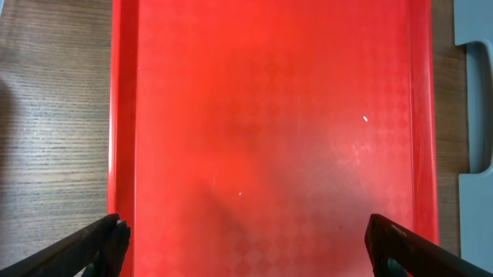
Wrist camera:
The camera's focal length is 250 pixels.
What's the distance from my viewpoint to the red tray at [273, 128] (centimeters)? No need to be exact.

21 centimetres.

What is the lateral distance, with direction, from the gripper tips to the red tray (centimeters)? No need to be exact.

Right by 2 centimetres.

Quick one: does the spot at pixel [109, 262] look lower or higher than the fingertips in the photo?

Lower.

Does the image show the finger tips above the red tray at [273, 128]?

No.

